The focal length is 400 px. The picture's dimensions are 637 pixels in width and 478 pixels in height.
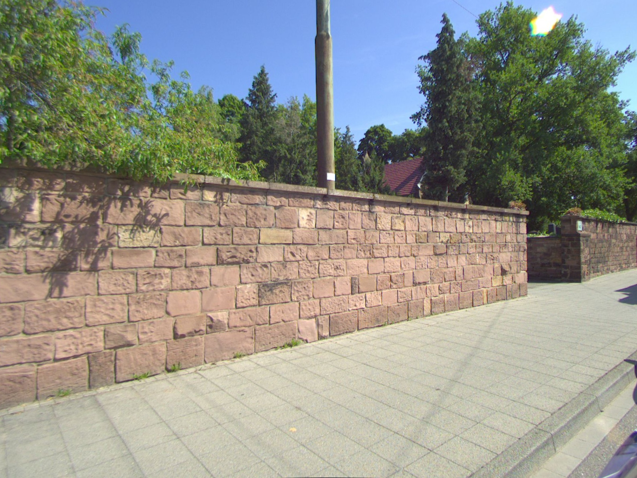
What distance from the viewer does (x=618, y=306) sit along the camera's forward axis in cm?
791

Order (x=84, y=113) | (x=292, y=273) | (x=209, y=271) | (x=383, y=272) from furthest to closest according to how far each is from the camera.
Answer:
(x=383, y=272) → (x=292, y=273) → (x=209, y=271) → (x=84, y=113)

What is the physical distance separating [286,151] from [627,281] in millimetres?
18131

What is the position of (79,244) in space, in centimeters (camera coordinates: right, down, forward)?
(-210, 5, 354)

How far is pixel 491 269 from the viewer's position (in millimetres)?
8114

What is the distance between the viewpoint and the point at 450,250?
23.6 ft

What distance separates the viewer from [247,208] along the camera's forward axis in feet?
15.0

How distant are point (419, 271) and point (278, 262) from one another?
2790 millimetres

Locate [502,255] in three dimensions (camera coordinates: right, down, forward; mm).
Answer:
(4003, 340, 8469)

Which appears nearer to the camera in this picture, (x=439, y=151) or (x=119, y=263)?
(x=119, y=263)

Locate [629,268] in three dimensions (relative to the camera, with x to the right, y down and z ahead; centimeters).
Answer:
(1279, 116, 1591)

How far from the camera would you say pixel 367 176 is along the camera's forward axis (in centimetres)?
2954

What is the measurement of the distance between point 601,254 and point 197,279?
1480 centimetres

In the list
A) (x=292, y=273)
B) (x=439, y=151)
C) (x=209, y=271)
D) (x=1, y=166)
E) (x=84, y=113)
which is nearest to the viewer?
(x=1, y=166)

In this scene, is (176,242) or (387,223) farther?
(387,223)

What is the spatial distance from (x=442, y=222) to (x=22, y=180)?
5.95 meters

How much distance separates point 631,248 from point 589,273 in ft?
18.1

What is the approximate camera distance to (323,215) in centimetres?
531

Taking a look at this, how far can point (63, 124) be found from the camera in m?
3.32

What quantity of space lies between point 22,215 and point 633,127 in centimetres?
3980

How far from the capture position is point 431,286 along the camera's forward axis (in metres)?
6.78

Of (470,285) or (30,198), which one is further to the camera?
(470,285)

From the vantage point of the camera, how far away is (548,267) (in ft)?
44.0
